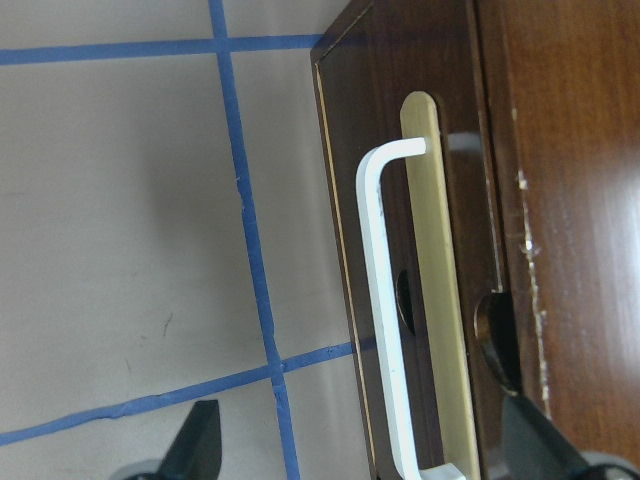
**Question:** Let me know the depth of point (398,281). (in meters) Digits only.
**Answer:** 0.236

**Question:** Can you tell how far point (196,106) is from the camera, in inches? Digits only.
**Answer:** 12.9

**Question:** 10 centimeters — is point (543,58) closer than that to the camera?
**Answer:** No.

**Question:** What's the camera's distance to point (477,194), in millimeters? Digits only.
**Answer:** 176

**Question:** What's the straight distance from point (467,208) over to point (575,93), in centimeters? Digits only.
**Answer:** 5.4

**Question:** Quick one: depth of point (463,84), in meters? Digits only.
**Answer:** 0.175

